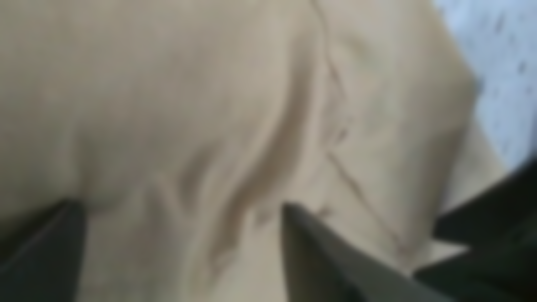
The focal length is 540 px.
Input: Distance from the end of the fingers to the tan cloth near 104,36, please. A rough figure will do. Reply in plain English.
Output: About 2in straight-line.
